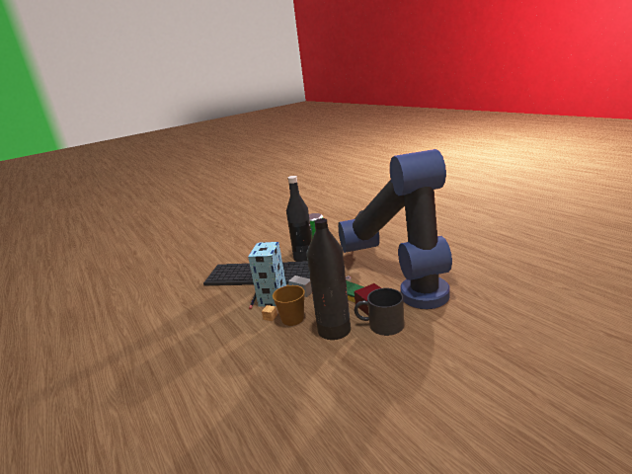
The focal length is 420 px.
<question>What depth does the camera see the cup at (291, 309) at? Answer in a sentence.</question>
<answer>The depth is 111.0cm.</answer>
<question>The bottle at (328, 283) from the spot at pixel (302, 274), distance? Tell me briefly.</question>
<answer>Approximately 37.3cm.</answer>
<question>Tell me the distance from the viewpoint to the bottle at (328, 283). Tell me briefly.</question>
<answer>Depth: 99.7cm.</answer>
<question>So which is further, the box at (267, 272) or the mug at (383, 316)? Answer in a sentence.</question>
<answer>The box is farther.</answer>
<question>Would you say the spot at pixel (211, 356) sits under 170cm away from the camera? True or false?</question>
<answer>true</answer>
<question>How far is the spot at pixel (397, 322) from me, looking through this camera? Tell me briefly.</question>
<answer>Approximately 104.6cm.</answer>
<question>What's the distance between the spot at pixel (397, 322) and the spot at pixel (66, 389)? Answer in a sentence.</question>
<answer>They're about 82.3cm apart.</answer>
